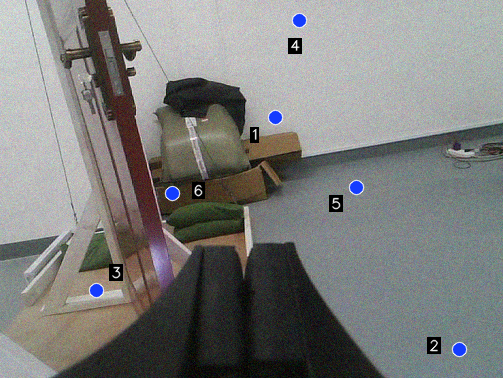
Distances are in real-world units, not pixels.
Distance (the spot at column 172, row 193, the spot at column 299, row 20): 1.55 m.
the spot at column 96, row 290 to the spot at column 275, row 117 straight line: 1.84 m.
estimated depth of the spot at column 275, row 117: 3.10 m.
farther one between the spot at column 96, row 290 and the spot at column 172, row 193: The spot at column 172, row 193.
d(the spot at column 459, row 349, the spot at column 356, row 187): 1.51 m.
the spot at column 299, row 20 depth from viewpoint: 2.86 m.
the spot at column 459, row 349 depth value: 1.24 m.
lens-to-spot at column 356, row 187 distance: 2.67 m.
